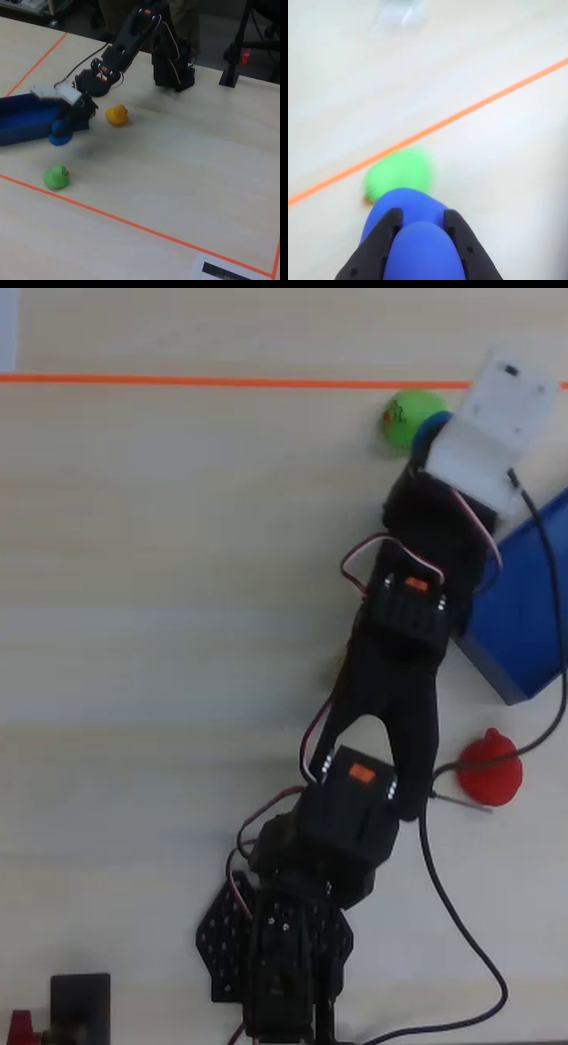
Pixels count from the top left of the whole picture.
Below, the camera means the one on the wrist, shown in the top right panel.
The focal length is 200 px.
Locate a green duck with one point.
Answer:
(400,169)

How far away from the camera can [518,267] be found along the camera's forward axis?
0.16 m

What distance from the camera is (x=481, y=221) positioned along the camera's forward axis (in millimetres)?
187

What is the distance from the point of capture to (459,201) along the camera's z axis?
0.661 feet

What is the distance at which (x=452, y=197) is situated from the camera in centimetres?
20.3

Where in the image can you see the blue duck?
(419, 251)
